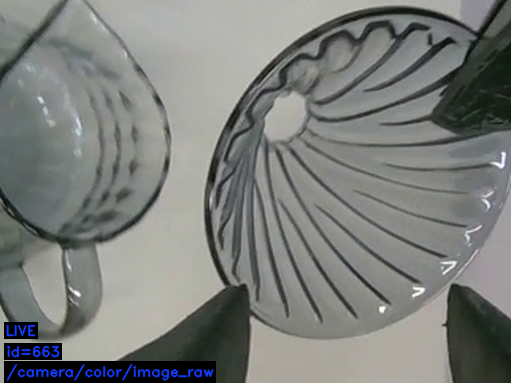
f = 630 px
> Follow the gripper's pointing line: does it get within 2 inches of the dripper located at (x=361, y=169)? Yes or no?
Yes
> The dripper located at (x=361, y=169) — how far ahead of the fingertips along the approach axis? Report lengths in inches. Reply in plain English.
Around 2.8 inches to go.
